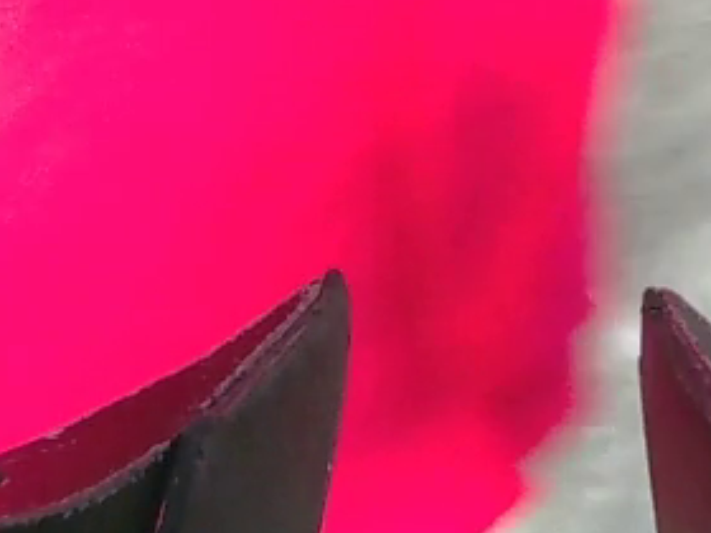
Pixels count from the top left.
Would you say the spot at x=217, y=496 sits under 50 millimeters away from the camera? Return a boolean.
False
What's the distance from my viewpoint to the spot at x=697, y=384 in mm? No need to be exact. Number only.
101
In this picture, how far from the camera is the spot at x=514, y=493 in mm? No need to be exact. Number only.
245
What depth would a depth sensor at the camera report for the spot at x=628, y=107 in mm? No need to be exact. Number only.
233
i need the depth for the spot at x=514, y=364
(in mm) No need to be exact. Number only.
239
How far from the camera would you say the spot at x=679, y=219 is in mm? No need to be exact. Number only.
241
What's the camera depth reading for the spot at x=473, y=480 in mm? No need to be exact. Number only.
242
